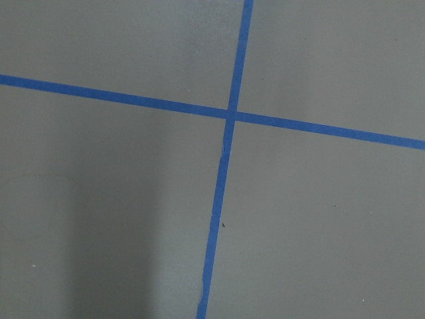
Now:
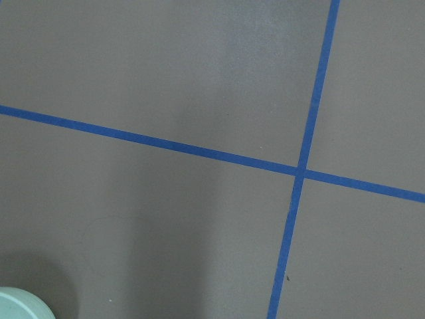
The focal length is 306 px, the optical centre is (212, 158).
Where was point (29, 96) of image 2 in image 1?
out of view
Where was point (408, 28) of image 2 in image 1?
out of view
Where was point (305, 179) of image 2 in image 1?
[236, 122]
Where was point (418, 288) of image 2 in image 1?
[352, 224]
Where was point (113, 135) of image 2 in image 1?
[23, 84]
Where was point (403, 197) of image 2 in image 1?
[334, 135]
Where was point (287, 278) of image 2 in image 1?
[223, 225]
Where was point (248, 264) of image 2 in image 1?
[182, 214]
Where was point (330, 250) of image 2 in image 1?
[265, 193]
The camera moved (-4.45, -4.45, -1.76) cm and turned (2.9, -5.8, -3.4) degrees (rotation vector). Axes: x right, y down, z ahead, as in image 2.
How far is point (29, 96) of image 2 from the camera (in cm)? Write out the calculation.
In image 1: out of view, so can't triangulate
Depth ≈ 37.0 cm
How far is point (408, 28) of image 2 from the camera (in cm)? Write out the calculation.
In image 1: out of view, so can't triangulate
Depth ≈ 35.4 cm
